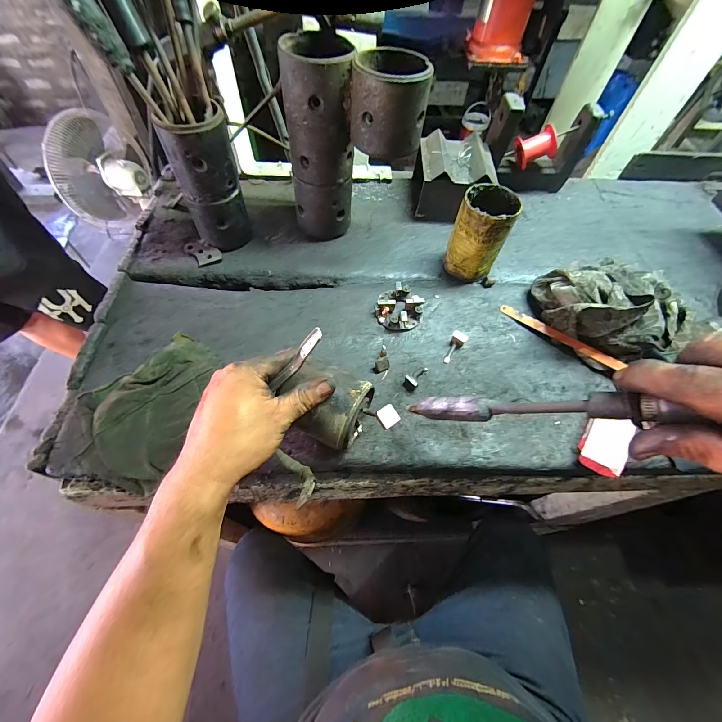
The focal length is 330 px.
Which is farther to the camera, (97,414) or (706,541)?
(706,541)

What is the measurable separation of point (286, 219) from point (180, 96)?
0.716ft

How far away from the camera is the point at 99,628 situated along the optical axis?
0.781ft

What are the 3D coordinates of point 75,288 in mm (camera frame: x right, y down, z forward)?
(-721, -182, 828)

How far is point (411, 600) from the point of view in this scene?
0.972 m

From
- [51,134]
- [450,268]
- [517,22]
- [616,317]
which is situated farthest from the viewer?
[51,134]

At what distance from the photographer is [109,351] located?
427mm

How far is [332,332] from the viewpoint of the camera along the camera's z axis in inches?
18.56

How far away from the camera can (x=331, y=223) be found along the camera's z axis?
523 mm

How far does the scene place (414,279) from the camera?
1.692 feet

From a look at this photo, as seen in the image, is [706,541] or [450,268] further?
[706,541]

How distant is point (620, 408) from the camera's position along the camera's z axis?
0.225m

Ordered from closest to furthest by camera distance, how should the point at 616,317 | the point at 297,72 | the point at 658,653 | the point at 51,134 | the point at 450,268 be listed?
the point at 297,72, the point at 616,317, the point at 450,268, the point at 658,653, the point at 51,134

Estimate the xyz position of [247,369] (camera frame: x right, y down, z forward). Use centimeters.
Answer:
(-10.3, 0.8, 29.8)

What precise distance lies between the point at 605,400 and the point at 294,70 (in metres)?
0.442

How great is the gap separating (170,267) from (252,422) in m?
0.350

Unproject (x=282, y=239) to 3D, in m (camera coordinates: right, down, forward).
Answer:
(-0.132, -0.203, 0.550)

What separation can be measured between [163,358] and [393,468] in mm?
321

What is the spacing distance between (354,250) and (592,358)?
382 millimetres

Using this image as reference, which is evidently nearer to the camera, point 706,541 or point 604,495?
point 604,495

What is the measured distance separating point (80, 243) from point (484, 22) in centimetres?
254.8

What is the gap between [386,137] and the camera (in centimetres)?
38.6

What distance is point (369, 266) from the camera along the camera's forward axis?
52.8 centimetres
